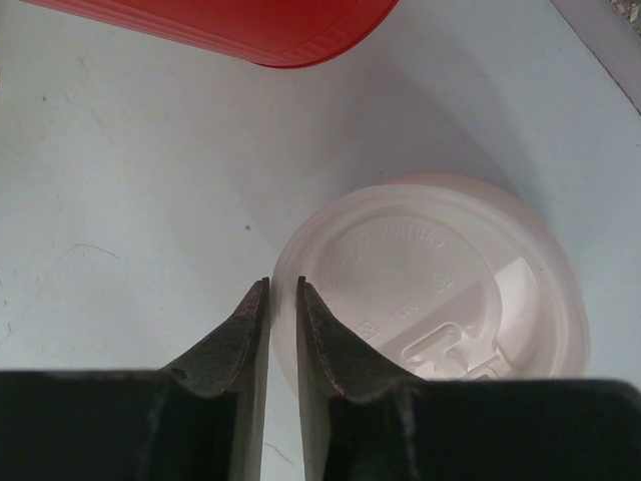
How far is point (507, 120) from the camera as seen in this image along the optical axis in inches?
6.09

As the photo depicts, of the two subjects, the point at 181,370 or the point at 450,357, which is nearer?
the point at 181,370

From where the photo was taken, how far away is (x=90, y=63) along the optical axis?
0.220m

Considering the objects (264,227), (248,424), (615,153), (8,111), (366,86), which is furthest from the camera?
(8,111)

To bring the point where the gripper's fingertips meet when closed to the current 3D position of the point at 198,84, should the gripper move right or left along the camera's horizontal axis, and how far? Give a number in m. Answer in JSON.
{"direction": "left", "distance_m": 0.044}

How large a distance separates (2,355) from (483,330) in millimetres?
349

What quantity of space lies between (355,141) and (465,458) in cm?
15.5

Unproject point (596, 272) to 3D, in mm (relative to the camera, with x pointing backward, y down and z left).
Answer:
(-155, 11, -94)

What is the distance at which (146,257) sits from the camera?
0.767 ft

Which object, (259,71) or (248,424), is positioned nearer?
(248,424)

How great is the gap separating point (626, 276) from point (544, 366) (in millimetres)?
43

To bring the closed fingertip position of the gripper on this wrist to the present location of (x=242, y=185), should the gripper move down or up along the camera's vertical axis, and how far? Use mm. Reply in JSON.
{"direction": "up", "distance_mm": 42}

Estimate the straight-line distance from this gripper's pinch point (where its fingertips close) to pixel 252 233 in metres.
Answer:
0.062

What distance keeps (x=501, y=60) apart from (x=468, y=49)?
12 millimetres

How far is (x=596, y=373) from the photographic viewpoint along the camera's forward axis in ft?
0.529

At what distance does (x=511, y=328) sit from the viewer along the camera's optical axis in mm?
146

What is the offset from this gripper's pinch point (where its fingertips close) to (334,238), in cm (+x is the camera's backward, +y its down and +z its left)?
(-0.9, -1.8, -1.8)

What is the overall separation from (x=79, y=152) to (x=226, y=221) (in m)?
0.105

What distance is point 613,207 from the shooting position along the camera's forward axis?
14.9 cm

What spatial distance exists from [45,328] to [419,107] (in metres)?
0.281

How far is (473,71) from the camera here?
15.5cm

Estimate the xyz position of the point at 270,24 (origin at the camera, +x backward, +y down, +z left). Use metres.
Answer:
(-0.124, -0.063, 0.015)

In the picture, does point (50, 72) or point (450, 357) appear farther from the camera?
point (50, 72)

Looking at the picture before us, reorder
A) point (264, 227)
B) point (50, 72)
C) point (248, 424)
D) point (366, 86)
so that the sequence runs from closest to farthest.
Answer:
point (248, 424) → point (366, 86) → point (264, 227) → point (50, 72)

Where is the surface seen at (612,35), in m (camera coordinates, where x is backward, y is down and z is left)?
(-0.142, -0.064, -0.091)

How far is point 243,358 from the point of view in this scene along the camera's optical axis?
8.3 centimetres

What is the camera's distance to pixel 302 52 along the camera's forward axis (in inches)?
6.18
